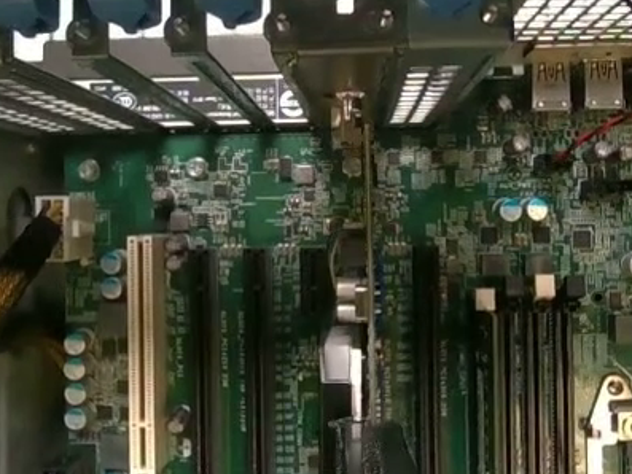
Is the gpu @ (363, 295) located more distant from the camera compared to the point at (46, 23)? yes
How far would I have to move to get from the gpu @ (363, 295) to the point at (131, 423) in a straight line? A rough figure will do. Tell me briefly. Taking depth into account, the gpu @ (363, 295) and the point at (131, 423) are 0.11 m apart.
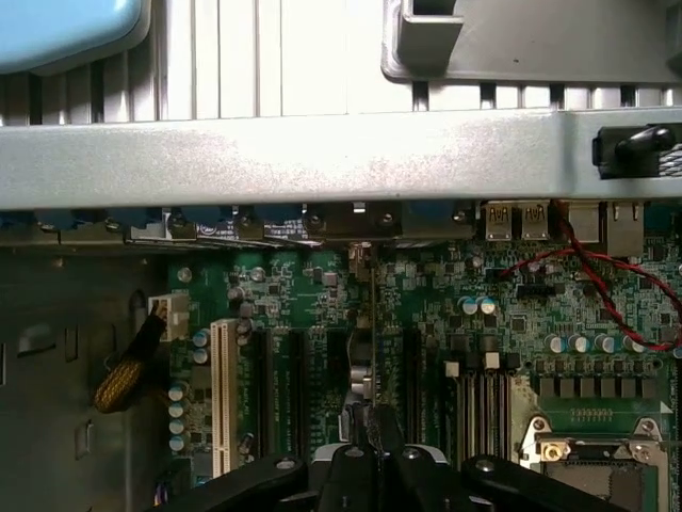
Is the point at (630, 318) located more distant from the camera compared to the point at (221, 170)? yes
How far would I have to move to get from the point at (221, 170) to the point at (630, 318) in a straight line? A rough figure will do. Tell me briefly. Taking depth into account, the point at (221, 170) and the point at (630, 318) are 0.23 m apart.
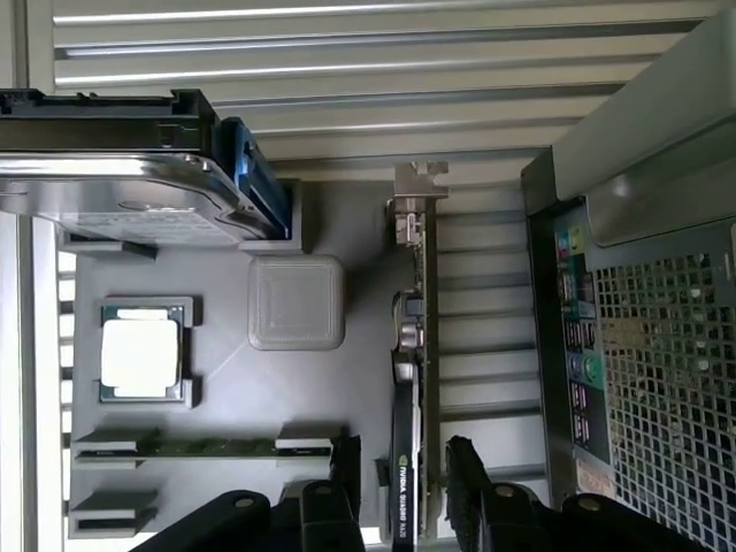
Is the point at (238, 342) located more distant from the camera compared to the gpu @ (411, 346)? yes
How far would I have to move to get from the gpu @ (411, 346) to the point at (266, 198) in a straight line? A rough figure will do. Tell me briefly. Taking depth into account, the gpu @ (411, 346) and the point at (266, 198) are 0.09 m apart.
